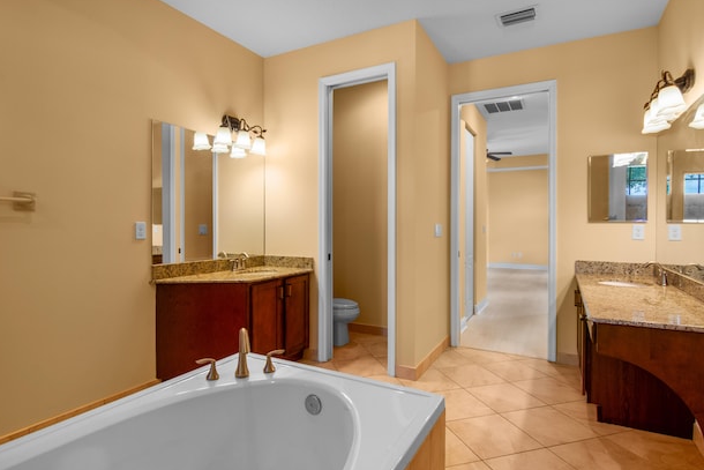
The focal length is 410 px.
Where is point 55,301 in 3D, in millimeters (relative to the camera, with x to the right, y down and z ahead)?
(-1604, 363, 2199)

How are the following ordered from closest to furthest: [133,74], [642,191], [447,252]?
[133,74]
[642,191]
[447,252]

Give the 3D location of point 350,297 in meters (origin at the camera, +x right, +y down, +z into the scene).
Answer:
(-0.02, 0.69, 4.44)

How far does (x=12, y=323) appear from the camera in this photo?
6.65ft

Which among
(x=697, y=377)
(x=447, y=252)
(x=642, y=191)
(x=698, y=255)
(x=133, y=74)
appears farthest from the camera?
(x=447, y=252)

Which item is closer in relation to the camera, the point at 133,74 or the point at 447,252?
the point at 133,74

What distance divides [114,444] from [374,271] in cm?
317

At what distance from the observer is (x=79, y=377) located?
2.30 meters

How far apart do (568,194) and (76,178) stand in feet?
11.4

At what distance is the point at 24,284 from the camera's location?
2075mm

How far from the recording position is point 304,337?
133 inches

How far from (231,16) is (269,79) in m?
0.74

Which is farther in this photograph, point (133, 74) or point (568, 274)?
point (568, 274)

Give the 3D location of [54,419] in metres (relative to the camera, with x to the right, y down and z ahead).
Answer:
(-1.61, 1.00, 2.20)

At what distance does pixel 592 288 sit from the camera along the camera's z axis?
8.20 ft

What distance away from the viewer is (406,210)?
3030mm

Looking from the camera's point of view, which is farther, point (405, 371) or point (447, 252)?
point (447, 252)

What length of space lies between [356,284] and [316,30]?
8.16ft

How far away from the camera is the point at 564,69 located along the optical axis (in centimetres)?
333

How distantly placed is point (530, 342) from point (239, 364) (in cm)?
316

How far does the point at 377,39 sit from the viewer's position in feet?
10.3

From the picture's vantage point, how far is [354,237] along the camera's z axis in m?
4.42

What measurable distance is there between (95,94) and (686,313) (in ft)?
10.6
